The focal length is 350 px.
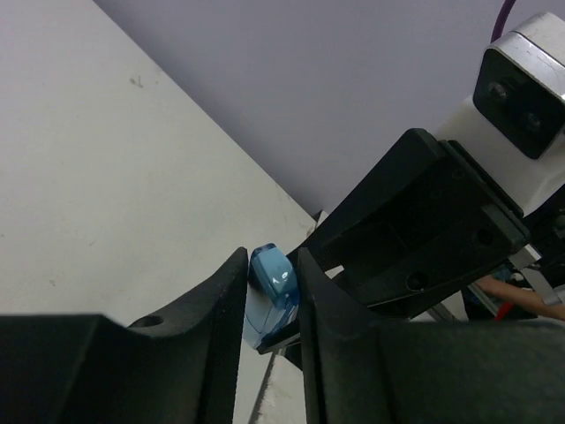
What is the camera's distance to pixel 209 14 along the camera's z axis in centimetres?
64.5

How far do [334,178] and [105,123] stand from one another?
0.448m

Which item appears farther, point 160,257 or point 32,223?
point 160,257

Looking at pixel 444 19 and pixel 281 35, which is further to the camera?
pixel 281 35

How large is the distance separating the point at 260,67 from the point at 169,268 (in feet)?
1.427

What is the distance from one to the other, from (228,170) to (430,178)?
517 millimetres

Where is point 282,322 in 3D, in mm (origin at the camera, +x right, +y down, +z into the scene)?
(-3, 46, 147)

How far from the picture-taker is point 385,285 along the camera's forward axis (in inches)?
6.21

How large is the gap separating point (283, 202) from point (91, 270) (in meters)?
0.413

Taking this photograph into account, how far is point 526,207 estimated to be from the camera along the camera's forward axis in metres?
0.159

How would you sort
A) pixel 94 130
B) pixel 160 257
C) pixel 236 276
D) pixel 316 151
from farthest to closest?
1. pixel 316 151
2. pixel 94 130
3. pixel 160 257
4. pixel 236 276

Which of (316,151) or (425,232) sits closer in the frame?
(425,232)

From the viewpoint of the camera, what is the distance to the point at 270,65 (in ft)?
2.179

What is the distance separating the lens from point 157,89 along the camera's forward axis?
633 mm

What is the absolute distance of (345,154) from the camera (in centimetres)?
71.6

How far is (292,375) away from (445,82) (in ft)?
1.795

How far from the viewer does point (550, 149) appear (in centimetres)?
14.0

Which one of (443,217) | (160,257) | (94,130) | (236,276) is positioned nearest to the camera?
(236,276)

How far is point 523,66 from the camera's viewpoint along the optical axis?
0.411 ft

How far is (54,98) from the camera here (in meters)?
0.462

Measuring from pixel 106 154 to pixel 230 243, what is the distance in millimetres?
219

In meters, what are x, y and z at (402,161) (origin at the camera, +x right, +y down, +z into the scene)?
(0.054, -0.025, 0.164)

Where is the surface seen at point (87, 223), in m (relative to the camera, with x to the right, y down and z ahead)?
(-0.234, 0.010, 0.399)
